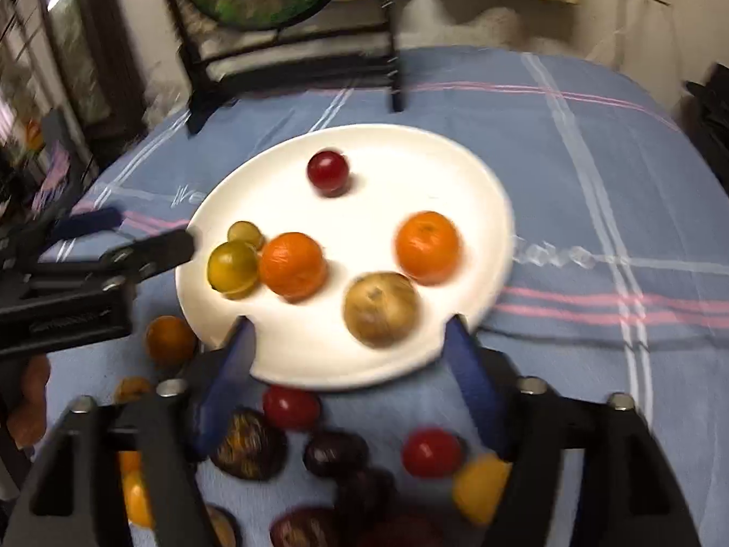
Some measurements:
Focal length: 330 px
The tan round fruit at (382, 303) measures 0.043 meters across.
